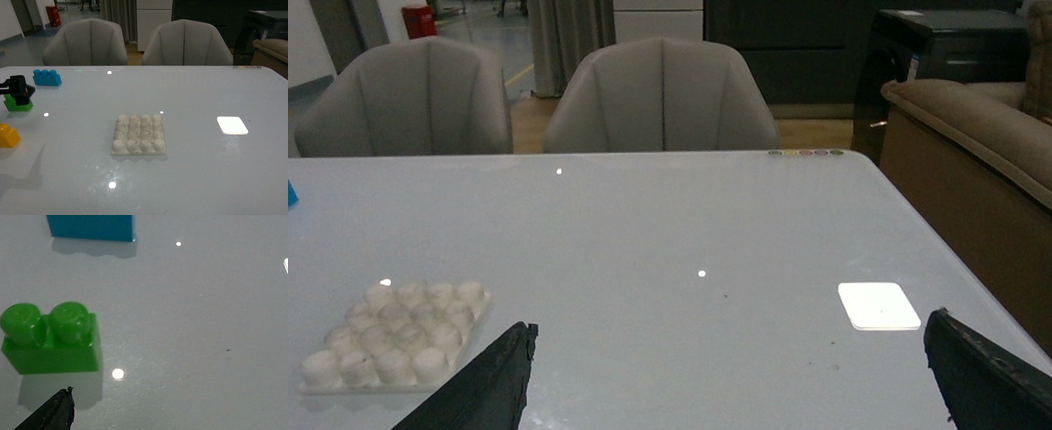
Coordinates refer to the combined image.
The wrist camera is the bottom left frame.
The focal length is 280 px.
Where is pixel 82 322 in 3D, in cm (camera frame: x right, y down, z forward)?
(-4.2, 0.0, 19.4)

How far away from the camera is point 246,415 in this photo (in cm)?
21.5

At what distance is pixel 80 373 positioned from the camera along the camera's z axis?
23.3 cm

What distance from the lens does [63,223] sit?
324 millimetres

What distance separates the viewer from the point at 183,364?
0.793 ft

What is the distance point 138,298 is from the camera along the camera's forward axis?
0.288m

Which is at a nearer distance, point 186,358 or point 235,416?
point 235,416

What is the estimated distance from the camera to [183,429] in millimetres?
208

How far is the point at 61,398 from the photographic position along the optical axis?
92mm

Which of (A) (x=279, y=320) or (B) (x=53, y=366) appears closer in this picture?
(B) (x=53, y=366)

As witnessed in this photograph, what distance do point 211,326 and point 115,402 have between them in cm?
11.5

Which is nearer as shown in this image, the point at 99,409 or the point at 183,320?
the point at 99,409

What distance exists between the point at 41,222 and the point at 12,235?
40 mm

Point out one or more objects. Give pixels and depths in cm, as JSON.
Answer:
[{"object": "green brick", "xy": [52, 338], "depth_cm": 20.1}]

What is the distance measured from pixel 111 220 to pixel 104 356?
16.2 cm

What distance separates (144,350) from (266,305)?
138mm

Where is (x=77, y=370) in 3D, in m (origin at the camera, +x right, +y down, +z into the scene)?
(-0.054, 0.039, 0.229)

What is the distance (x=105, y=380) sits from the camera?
23.0 centimetres
